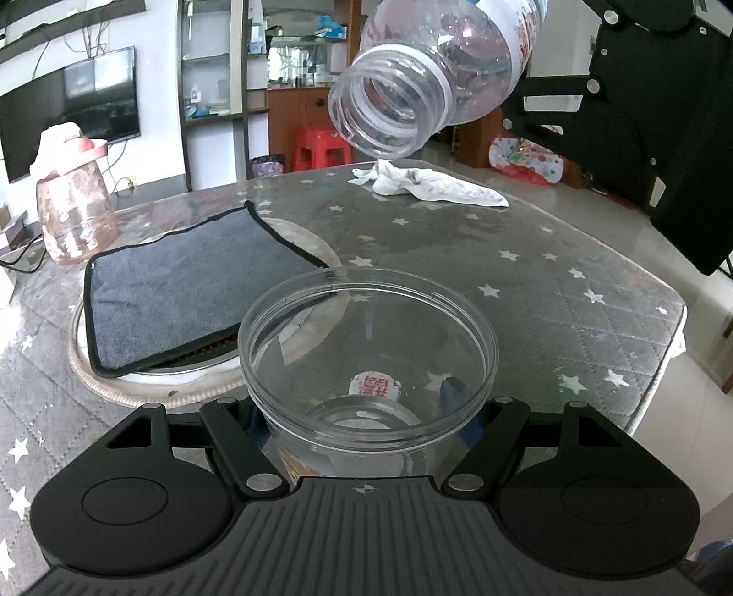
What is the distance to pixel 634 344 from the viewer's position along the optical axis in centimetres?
24.8

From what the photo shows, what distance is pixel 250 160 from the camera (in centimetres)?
199.1

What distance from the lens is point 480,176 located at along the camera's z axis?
3.144 meters

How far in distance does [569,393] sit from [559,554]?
0.206 metres

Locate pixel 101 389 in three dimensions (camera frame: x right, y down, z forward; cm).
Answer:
(-18.9, 6.2, 18.8)

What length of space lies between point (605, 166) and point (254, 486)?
167mm

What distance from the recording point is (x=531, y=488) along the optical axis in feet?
0.176

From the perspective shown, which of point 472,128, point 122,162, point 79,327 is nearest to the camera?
point 79,327

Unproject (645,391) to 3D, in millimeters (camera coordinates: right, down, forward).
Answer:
(229, 72, 200)

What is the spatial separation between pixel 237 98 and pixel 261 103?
40.4cm

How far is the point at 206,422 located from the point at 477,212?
1.586 feet

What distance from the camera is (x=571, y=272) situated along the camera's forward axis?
0.352 metres

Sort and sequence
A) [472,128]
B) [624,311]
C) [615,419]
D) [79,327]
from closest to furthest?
[615,419], [79,327], [624,311], [472,128]

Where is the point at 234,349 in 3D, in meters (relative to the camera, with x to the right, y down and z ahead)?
(-0.093, 0.033, 0.233)

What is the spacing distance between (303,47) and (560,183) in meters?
3.166

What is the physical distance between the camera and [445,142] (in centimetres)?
434.5

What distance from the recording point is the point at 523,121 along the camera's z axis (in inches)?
5.44

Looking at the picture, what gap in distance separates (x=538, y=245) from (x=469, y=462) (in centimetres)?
41.2

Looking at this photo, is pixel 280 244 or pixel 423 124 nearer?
pixel 423 124

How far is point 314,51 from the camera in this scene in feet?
6.704

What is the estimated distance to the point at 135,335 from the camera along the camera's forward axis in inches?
9.24

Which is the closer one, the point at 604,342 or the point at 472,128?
the point at 604,342

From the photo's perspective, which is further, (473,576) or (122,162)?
(122,162)
